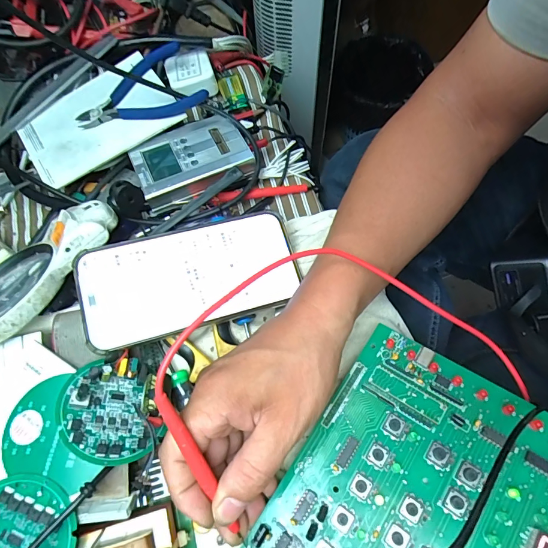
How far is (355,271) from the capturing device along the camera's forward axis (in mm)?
253

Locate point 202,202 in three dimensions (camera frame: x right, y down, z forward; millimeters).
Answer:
(-62, -62, 326)

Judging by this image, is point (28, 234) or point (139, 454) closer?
point (139, 454)

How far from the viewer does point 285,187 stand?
14.11 inches

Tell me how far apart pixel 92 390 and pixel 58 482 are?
56mm

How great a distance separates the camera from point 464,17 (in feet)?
3.589

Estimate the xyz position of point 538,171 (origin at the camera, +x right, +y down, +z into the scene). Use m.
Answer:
(0.289, -0.112, 0.409)

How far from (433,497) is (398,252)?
0.522ft

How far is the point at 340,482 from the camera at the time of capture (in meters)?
0.240

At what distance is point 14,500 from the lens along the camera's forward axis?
8.96 inches

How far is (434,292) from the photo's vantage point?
0.376 metres

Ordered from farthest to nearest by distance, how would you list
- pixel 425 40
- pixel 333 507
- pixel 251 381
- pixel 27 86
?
pixel 425 40
pixel 27 86
pixel 333 507
pixel 251 381

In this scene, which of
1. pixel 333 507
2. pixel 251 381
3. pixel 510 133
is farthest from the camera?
pixel 510 133

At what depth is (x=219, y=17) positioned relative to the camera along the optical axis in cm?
44.4

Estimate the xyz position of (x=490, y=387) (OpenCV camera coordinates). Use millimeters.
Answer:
(145, 76, 250)

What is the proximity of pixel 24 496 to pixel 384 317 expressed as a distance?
0.910 ft

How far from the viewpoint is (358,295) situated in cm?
24.8

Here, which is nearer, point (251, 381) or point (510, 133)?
point (251, 381)

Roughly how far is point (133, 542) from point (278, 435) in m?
0.119

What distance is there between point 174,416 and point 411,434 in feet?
0.502

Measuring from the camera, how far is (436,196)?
0.287 meters

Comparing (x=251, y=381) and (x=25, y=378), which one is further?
(x=25, y=378)

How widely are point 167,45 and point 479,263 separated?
0.402 meters
